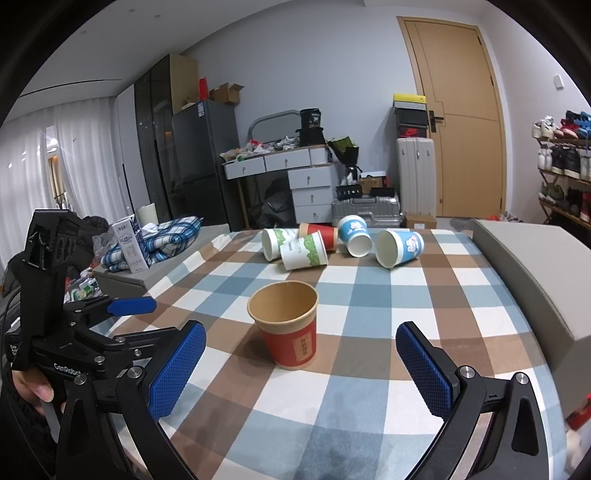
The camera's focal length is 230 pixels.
### Quick check: width of the red cup at column 282, row 309?
Options: 114 millimetres | 27 millimetres | 55 millimetres
55 millimetres

### Depth reading at the red cup at column 282, row 309?
Options: 551 millimetres | 256 millimetres
256 millimetres

### Work out which of the blue cup at column 397, row 247 and the plaid cloth at column 351, row 415 is closer to the camera.
Options: the plaid cloth | the blue cup
the plaid cloth

